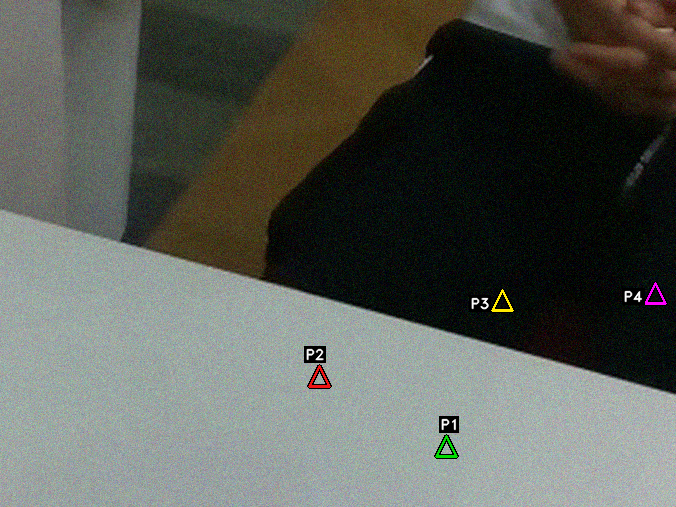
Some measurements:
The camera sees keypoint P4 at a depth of 40 inches.
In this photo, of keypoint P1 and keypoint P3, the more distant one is keypoint P3.
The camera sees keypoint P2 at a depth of 24 inches.
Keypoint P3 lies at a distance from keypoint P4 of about 6 inches.
